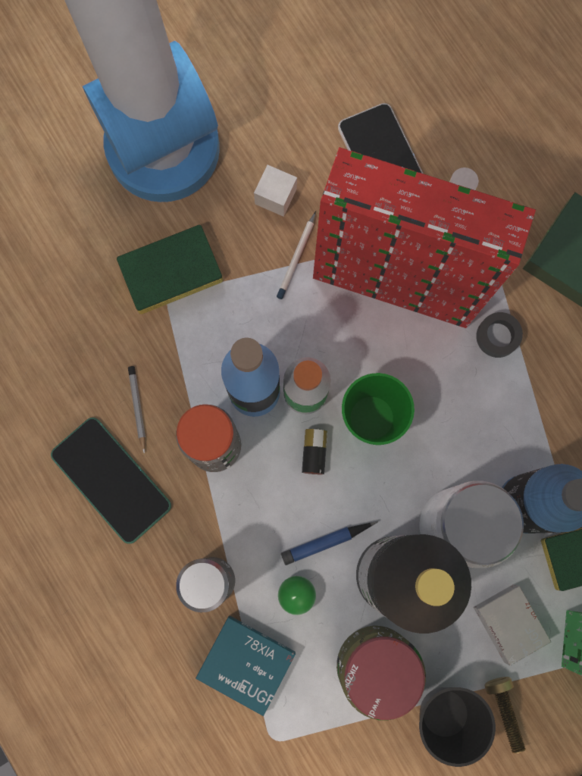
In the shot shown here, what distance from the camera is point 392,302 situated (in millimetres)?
1149

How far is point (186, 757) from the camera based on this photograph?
1.075 meters

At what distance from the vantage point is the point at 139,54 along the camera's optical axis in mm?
926

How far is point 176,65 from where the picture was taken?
1027 millimetres

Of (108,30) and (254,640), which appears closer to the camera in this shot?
(108,30)

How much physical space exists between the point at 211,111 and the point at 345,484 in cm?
44.3

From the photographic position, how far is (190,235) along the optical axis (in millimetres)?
1144

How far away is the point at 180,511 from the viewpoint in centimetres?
111.8

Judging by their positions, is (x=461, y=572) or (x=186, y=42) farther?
(x=186, y=42)

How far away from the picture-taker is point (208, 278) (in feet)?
3.726

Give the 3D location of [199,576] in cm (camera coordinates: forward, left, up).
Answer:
(97.4, 9.1, -18.9)

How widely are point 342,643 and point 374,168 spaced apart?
52.7 centimetres

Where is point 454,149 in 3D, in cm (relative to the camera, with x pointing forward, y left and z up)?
(118.8, -20.0, 29.1)

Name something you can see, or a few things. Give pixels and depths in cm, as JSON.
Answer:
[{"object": "cup", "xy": [456, 726], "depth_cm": 107.7}]

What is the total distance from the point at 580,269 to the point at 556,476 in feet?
0.959

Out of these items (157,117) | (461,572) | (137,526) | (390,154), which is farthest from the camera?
(390,154)

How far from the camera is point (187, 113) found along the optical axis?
1.038m

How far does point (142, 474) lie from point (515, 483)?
0.419 metres
